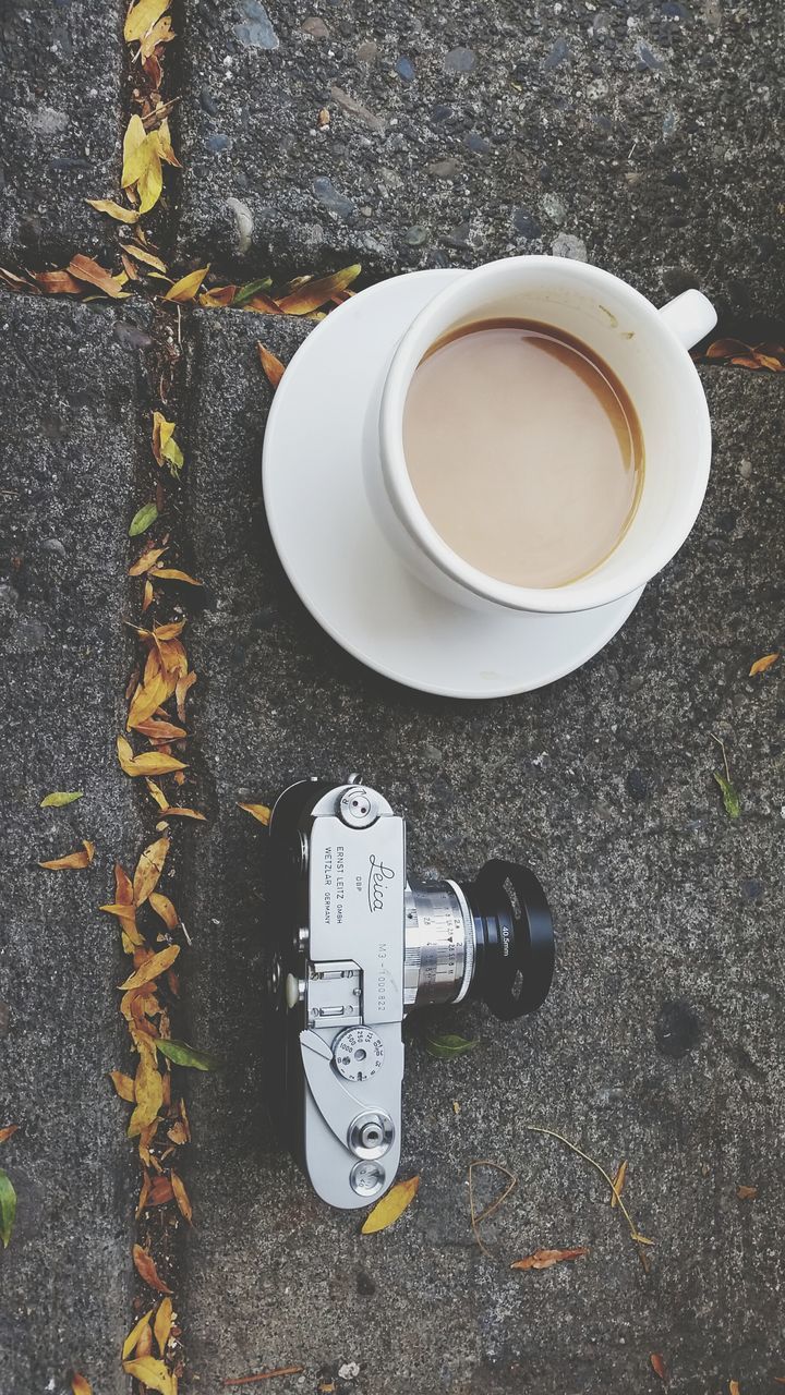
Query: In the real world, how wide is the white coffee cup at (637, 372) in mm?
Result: It measures about 109mm.
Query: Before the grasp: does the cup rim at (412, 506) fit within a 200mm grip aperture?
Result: yes
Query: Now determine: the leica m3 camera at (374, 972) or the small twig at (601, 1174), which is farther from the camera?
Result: I think the small twig.
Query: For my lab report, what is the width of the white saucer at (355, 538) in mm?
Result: About 132mm.
